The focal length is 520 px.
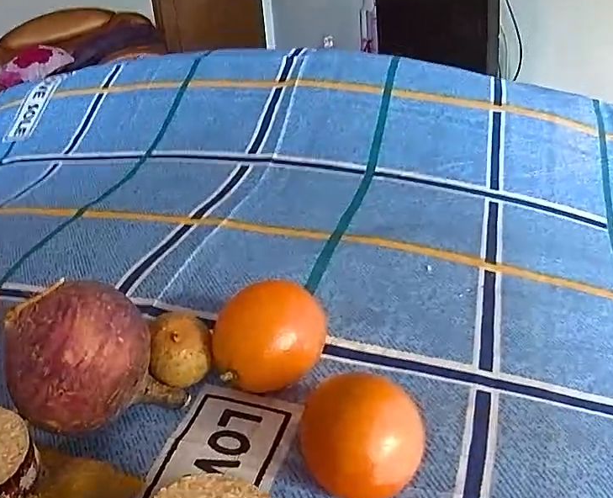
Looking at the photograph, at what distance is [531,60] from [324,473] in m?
1.65

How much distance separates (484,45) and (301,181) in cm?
136.3

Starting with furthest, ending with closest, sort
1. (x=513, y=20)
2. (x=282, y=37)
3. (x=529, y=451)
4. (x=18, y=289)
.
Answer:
1. (x=282, y=37)
2. (x=513, y=20)
3. (x=18, y=289)
4. (x=529, y=451)

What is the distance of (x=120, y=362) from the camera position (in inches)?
5.46

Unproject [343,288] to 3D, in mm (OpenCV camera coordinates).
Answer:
(16, 17, 224)

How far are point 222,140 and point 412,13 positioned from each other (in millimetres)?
1685

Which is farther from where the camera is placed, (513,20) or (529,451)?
(513,20)

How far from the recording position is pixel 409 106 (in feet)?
1.15

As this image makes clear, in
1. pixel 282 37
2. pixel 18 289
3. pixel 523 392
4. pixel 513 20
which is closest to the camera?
pixel 523 392

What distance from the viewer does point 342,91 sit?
36.3cm

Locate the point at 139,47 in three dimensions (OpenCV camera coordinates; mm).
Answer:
(-1033, -1426, 3211)

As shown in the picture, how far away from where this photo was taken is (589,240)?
0.894 feet

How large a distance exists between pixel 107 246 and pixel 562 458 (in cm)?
23.0

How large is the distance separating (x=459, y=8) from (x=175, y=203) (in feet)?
4.96

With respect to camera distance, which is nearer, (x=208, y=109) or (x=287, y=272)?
(x=287, y=272)

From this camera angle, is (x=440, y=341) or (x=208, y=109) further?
(x=208, y=109)

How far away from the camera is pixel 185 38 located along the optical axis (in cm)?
406.2

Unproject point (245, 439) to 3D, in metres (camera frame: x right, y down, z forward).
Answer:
(-0.019, 0.059, 0.153)

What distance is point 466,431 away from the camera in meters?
0.16

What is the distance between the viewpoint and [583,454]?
145 millimetres

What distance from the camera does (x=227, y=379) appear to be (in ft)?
0.57

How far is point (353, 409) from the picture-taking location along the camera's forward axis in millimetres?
130

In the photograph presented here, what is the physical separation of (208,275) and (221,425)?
3.42 inches
